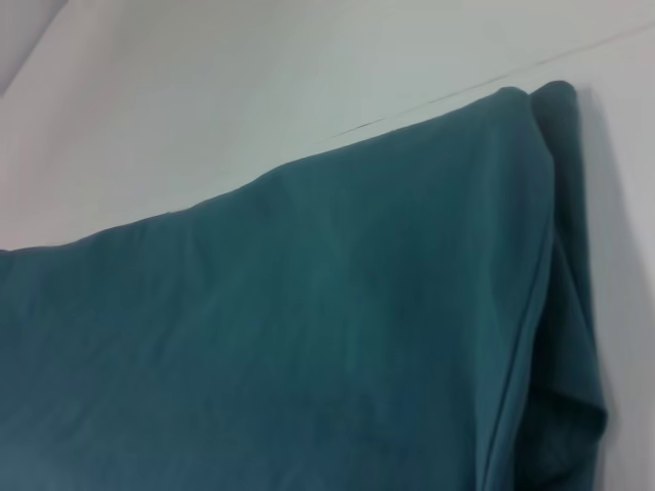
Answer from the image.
In this image, which is closer: pixel 452,358 or pixel 18,51?
Answer:
Pixel 452,358 is closest.
What is the depth value of pixel 53,377? I need it in centimeters. A rough figure will do.
Answer:
Depth: 42 cm.
please estimate depth for pixel 501,135
I need it in centimeters. A rough figure will do.
Answer:
31 cm or so.
Which one is farther, camera-wise: pixel 357,131 or pixel 171,402?
Answer:
Pixel 357,131 is further away.
So how far away from us is pixel 17,418 in this picture? I need it in centimeters. A rough figure will do.
Answer:
Its depth is about 41 cm.
If I drew a straight line from pixel 18,51 to pixel 171,402, how long would it be? I need it in centimeters. A rough figure will do.
Answer:
I'd say 89 cm.
